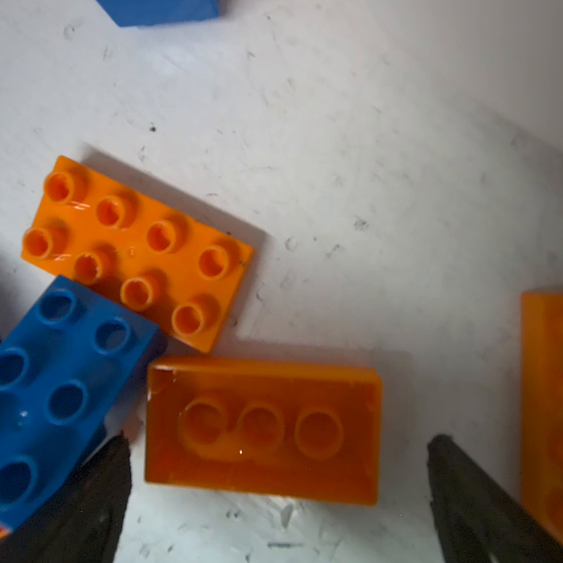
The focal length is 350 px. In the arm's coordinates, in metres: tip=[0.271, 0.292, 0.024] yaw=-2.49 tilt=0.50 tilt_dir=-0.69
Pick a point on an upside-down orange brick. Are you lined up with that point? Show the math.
Upside-down orange brick: pixel (264, 428)
Going straight down, the gripper lands at: (277, 448)
Offset right in the picture ≈ -0.004 m
Offset up in the picture ≈ 0.004 m
Picture right, in the arm's axes = (cos(yaw), sin(yaw)) = (cos(-2.49), sin(-2.49)) = (-0.795, -0.606)
Picture up, in the arm's axes = (-sin(yaw), cos(yaw)) = (0.606, -0.795)
Move = offset right × picture right + offset up × picture up = -0.004 × (-0.795, -0.606) + 0.004 × (0.606, -0.795) = (0.006, -0.001) m
New position = tip + move = (0.271, 0.292) + (0.006, -0.001) = (0.277, 0.291) m
Length of the move = √(0.006² + (-0.001)²) = 0.006 m
Lined up (within 0.02 m)? 0.006 < 0.02, so yes
